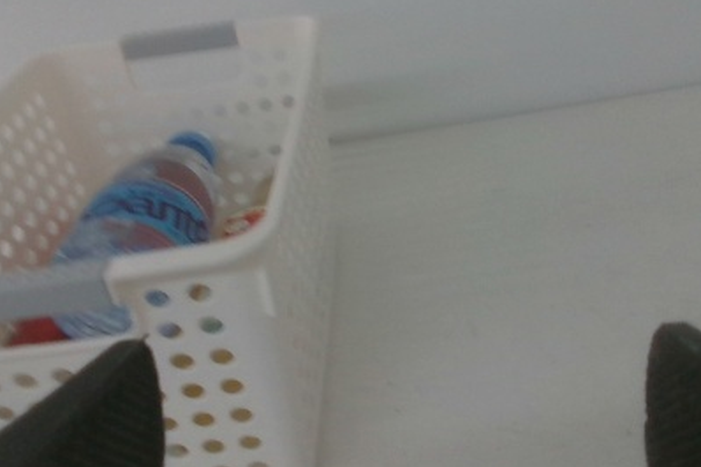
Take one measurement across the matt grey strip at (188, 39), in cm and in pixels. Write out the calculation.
Actual size ≈ 6.9 cm
Opposite edges: (122, 49), (234, 33)
Size in pixels = √((234 - 122)² + (49 - 33)²) = 113 px
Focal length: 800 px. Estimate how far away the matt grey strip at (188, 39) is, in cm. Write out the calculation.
Distance from the camera = focal length · actual size / size in pixels = 800 · 6.9 / 113 = 48.8 cm
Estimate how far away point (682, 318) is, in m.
0.404
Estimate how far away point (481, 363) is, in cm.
40.0
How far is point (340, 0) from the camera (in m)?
0.598
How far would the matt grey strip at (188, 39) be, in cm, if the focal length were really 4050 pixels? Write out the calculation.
Distance from the camera = focal length · actual size / size in pixels = 4050 · 6.9 / 113 = 247.3 cm
